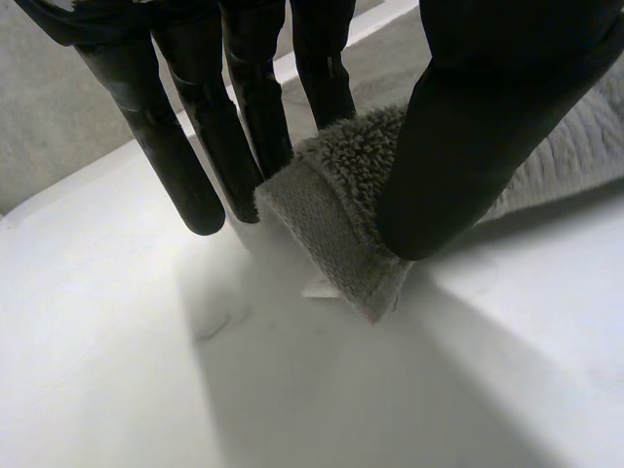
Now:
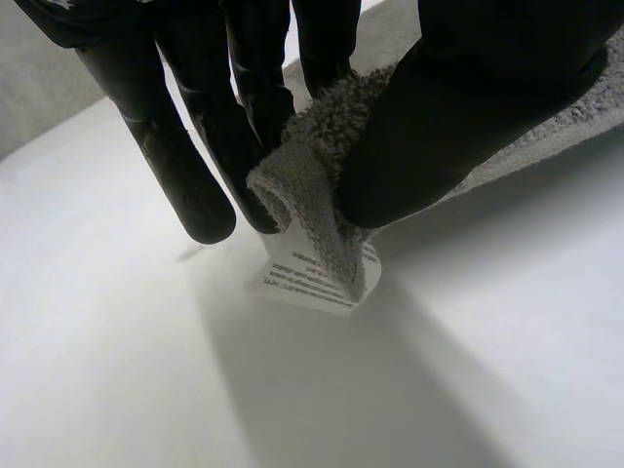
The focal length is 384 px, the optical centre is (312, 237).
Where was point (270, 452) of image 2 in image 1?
out of view
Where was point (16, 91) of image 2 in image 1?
[36, 135]
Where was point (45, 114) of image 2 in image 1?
[64, 159]
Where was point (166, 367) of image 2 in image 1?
out of view
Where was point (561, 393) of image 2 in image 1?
out of view
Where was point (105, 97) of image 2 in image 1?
[128, 142]
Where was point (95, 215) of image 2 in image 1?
[92, 271]
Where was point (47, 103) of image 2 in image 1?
[67, 148]
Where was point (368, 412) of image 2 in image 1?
out of view
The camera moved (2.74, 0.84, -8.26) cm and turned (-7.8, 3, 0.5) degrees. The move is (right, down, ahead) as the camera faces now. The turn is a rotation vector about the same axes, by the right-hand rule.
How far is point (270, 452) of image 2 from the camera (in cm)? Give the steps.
In image 1: out of view, so can't triangulate
Depth by eye ≈ 14.7 cm
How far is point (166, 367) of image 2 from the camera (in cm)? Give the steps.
In image 1: out of view, so can't triangulate
Depth by eye ≈ 19.1 cm
